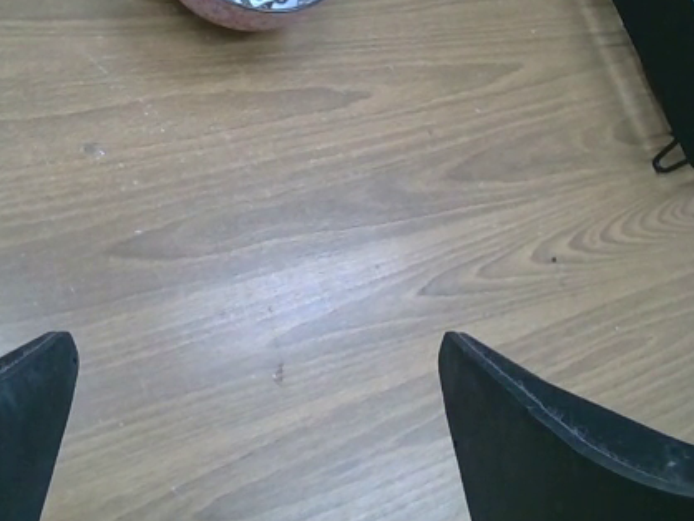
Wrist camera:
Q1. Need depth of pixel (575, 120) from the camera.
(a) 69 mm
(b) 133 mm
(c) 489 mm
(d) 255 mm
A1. c

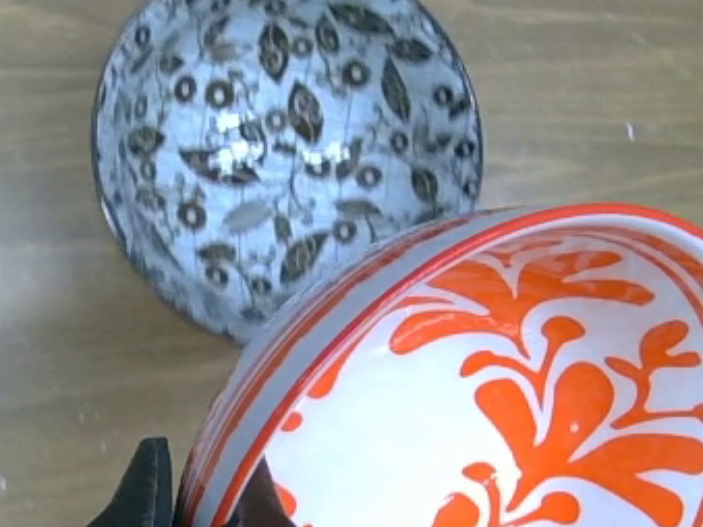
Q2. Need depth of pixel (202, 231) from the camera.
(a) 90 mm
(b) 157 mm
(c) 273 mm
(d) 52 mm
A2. c

